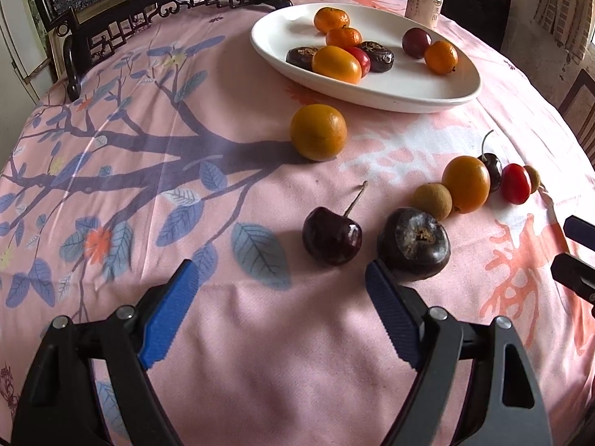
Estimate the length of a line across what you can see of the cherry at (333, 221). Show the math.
Actual span: about 2.6 cm
Edges: (305, 219), (358, 224)
Apparent span = sqrt((358 - 305)^2 + (224 - 219)^2) = 53 px
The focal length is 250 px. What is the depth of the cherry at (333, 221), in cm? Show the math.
Distance = focal length * actual span / apparent span = 250 * 2.6 / 53 = 12.3 cm
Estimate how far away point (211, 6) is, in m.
0.38
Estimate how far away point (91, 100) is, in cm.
24.1
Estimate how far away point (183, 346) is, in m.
0.10
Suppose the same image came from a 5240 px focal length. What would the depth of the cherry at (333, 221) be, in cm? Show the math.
Distance = focal length * actual span / apparent span = 5240 * 2.6 / 53 = 257.1 cm
